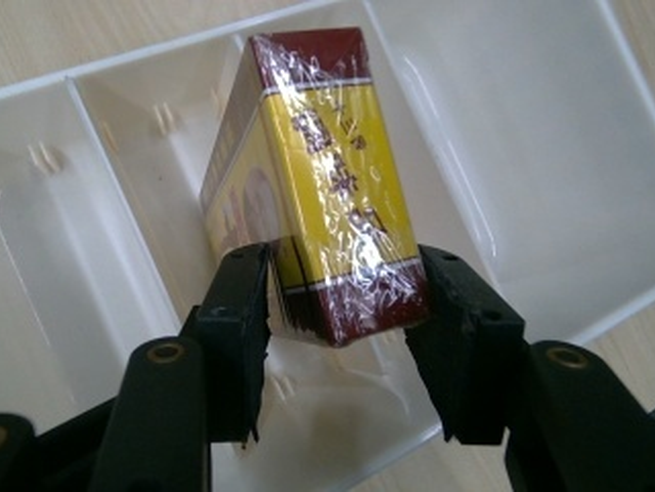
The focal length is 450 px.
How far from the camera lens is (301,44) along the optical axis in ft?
0.259

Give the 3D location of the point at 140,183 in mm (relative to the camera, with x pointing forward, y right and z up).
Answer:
(186, -81, 27)

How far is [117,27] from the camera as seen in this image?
0.194m

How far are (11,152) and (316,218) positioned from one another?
0.146 meters

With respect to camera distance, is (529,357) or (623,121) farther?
(623,121)

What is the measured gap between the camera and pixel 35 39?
7.22 inches

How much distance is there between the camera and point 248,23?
0.537ft

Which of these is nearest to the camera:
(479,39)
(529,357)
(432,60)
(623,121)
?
(529,357)

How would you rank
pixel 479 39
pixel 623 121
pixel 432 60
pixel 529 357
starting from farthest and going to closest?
pixel 432 60 → pixel 479 39 → pixel 623 121 → pixel 529 357

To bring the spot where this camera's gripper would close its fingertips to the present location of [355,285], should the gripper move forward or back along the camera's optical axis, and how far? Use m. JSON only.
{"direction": "back", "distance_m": 0.028}

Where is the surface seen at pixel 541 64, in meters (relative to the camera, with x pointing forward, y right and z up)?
(0.181, 0.084, 0.071)

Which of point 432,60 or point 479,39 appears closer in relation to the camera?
point 479,39

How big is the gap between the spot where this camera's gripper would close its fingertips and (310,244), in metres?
0.035

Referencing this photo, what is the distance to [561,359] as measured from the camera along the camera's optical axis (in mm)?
70

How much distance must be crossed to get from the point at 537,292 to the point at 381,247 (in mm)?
155

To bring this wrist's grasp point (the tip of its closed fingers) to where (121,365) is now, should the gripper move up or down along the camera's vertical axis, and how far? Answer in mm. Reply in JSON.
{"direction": "down", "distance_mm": 43}

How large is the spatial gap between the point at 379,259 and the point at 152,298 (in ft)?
0.441

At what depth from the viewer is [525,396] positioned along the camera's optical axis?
0.068 meters

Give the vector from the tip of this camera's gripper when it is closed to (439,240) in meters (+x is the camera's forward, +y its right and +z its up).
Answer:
(0.112, 0.054, 0.009)

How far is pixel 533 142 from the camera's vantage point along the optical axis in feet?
0.651

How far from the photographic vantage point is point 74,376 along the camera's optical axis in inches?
6.75

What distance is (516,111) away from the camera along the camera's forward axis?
0.199 meters

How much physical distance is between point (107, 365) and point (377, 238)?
14.6cm

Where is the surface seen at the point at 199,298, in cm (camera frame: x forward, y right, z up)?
(18.7, -5.5, -2.2)

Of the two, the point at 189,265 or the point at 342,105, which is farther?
the point at 189,265

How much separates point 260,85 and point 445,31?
163 mm
